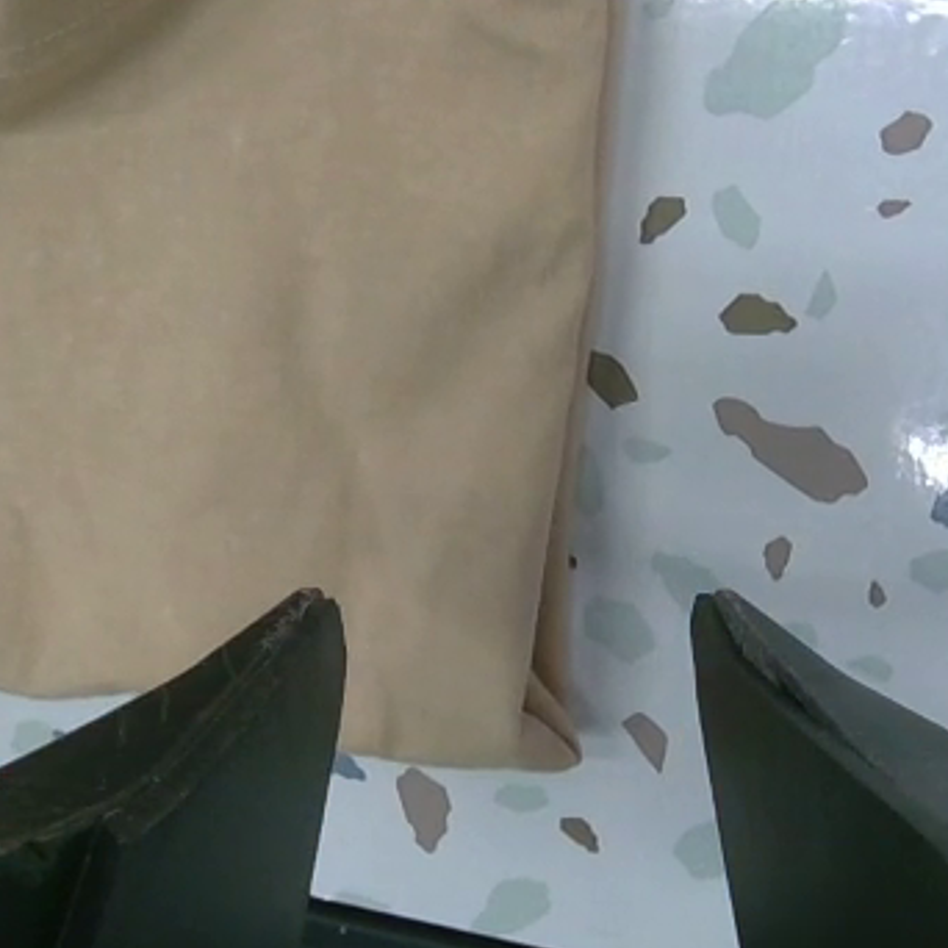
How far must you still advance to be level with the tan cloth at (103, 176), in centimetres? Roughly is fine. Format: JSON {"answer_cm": 10}
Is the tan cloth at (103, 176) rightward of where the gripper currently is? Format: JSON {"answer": false}
